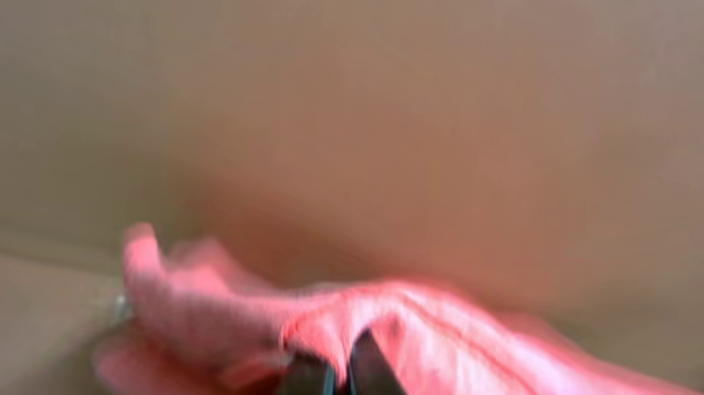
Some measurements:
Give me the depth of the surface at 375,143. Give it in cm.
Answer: 44.1 cm or so.
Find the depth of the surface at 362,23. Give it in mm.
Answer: It's 345 mm away.
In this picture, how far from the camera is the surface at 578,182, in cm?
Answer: Approximately 48.3 cm.
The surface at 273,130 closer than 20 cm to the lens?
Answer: no
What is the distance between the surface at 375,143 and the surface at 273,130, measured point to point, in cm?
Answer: Straight line: 10.1 cm.
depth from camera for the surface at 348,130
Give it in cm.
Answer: Roughly 43.0 cm from the viewpoint.
